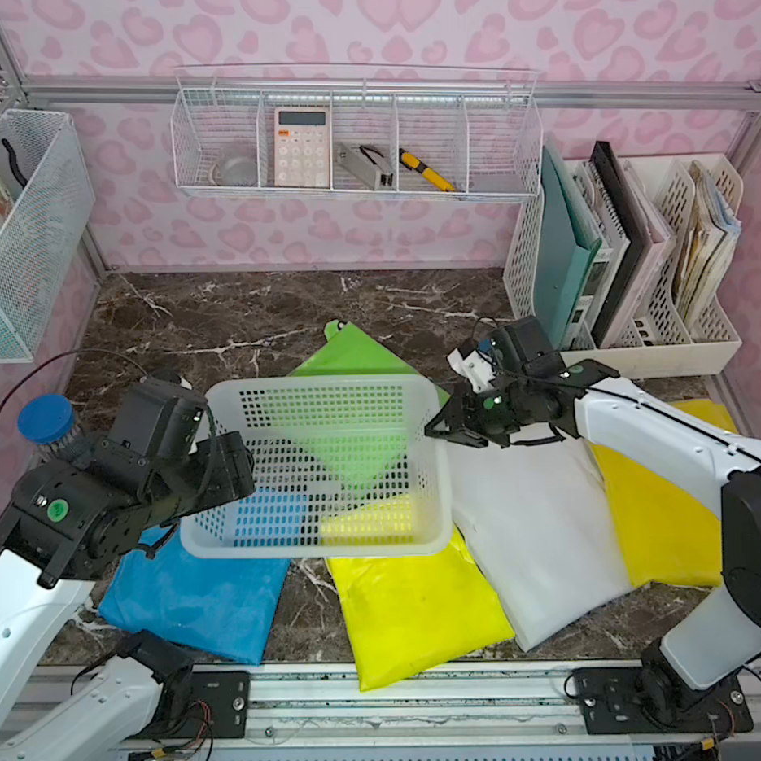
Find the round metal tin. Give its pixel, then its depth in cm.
(230, 170), 95.3 cm
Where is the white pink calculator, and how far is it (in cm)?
(302, 141), 96.6 cm
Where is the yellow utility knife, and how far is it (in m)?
(406, 158), 1.007 m
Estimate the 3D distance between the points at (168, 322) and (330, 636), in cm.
62.8
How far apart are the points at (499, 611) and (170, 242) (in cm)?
89.0
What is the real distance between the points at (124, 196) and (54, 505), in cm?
83.6
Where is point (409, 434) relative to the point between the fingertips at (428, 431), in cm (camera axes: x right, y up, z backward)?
-1.9, -2.0, -8.7
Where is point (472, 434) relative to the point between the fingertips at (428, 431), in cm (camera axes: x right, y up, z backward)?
4.6, 1.3, 8.8
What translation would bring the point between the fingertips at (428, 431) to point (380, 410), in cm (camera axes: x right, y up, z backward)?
-6.5, 1.8, -8.0
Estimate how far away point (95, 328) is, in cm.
114.7
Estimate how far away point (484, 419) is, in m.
0.774
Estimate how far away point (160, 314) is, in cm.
116.8
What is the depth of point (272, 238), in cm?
121.5
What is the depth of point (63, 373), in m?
1.133
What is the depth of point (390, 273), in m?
1.236
